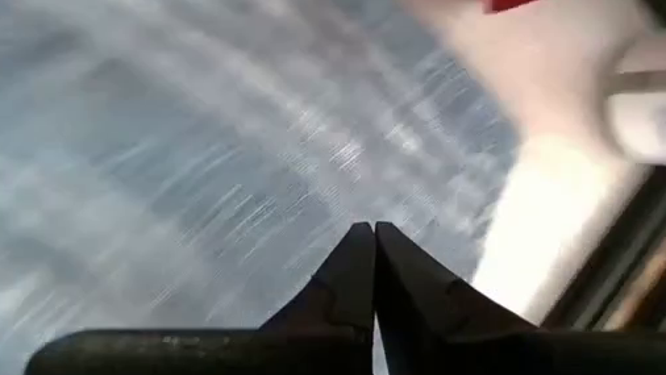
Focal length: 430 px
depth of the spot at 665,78 19.5 centimetres
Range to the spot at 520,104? 22.4 centimetres
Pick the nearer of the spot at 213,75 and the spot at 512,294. The spot at 213,75
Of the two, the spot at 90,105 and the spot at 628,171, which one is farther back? The spot at 628,171
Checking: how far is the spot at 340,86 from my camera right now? 20.1 centimetres
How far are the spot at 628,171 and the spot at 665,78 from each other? 6.9 centimetres
